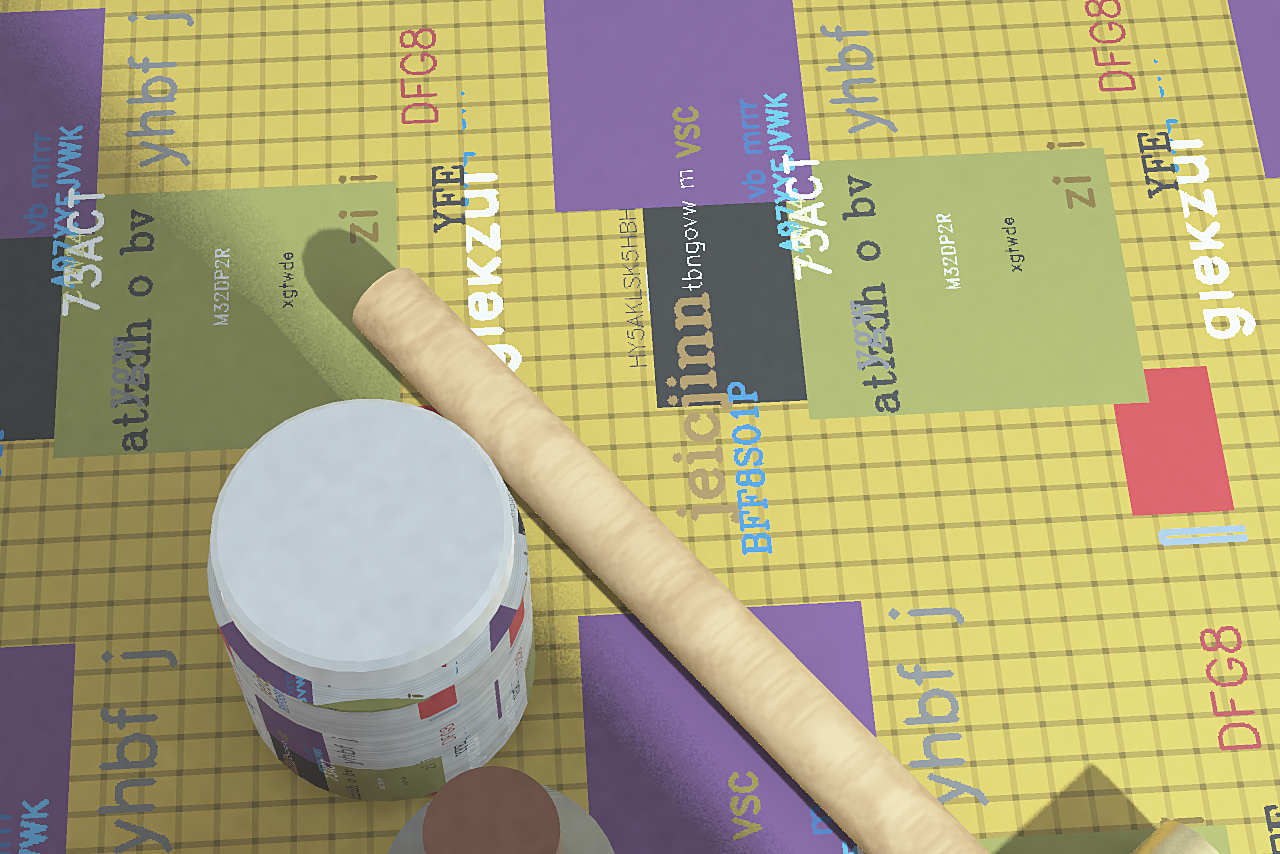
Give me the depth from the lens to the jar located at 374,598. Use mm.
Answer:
623
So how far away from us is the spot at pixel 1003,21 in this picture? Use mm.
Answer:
828
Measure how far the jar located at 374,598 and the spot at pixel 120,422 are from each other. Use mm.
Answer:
166
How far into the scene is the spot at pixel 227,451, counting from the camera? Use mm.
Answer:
750
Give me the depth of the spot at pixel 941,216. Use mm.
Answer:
792
